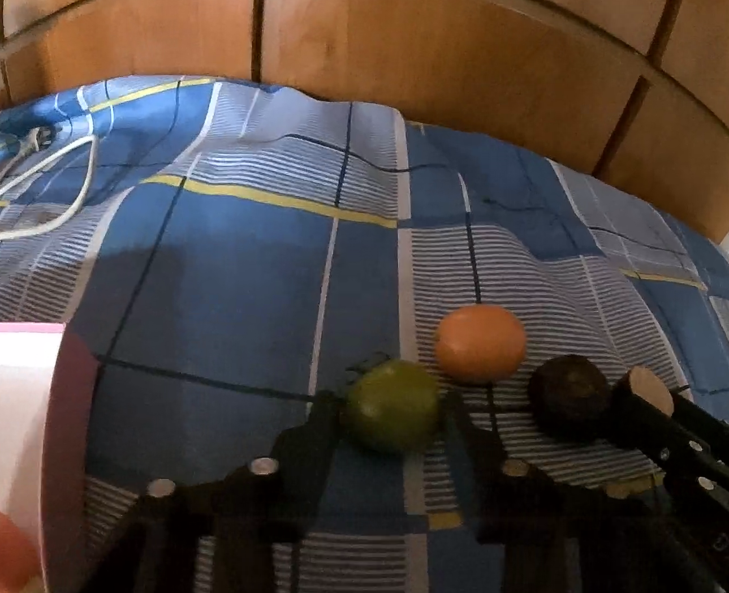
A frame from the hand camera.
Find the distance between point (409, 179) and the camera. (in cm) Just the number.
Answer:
21.3
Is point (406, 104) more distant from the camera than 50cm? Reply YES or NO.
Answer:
NO
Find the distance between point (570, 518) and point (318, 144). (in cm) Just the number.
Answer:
22.1
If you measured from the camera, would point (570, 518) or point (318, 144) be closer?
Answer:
point (570, 518)
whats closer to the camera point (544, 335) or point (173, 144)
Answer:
point (544, 335)
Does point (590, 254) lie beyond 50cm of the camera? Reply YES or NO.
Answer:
NO
